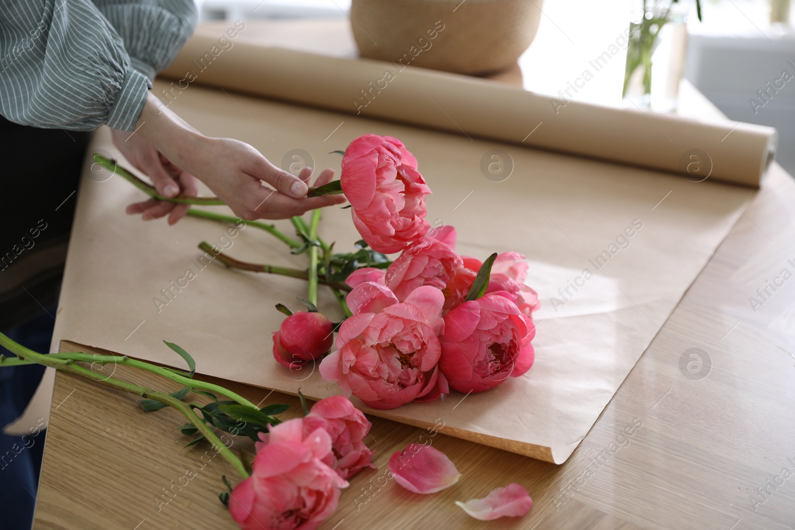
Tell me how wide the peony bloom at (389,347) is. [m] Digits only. 0.096
